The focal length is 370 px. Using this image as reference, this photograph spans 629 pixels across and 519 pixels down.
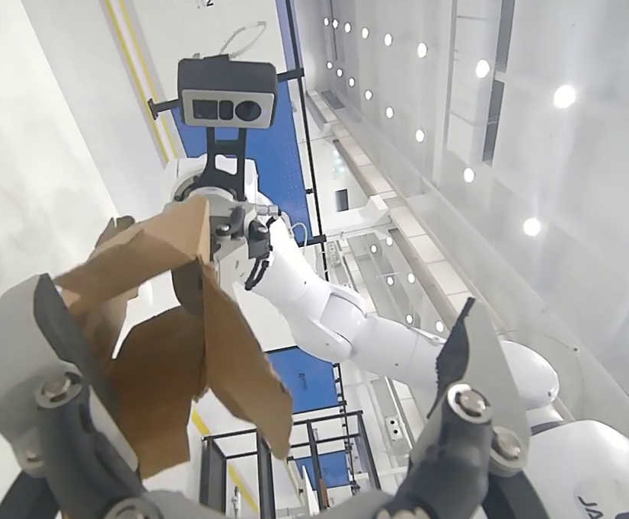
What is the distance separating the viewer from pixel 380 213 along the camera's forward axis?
704.8 centimetres

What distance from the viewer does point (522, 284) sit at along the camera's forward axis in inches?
205.18

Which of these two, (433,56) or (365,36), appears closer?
(433,56)

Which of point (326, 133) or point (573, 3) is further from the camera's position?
point (326, 133)

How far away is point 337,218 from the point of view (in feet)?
23.396

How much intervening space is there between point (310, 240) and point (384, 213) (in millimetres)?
3782

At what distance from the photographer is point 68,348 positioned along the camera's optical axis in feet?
0.269

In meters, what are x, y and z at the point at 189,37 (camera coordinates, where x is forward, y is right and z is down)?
(2.394, -0.828, -1.476)

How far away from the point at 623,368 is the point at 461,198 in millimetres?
3043

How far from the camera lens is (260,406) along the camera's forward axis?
0.467ft

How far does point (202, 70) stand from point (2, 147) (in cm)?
23.7

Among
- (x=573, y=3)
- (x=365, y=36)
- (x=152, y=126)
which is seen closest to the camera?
(x=152, y=126)

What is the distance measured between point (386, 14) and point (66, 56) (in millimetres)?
6427

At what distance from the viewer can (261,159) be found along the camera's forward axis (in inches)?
116.98

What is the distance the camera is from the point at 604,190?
159.82 inches

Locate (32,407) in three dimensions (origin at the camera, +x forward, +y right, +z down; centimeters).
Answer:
(7.0, -6.1, 3.2)

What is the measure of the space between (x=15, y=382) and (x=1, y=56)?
434mm

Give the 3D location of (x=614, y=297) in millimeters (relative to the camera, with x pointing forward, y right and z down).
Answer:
(4158, 3268, 413)

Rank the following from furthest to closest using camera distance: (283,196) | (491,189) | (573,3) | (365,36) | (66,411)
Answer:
(365,36), (491,189), (573,3), (283,196), (66,411)

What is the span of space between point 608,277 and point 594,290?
0.780 feet

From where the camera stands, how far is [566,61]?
411.4 centimetres

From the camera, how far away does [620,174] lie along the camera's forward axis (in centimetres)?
388.2
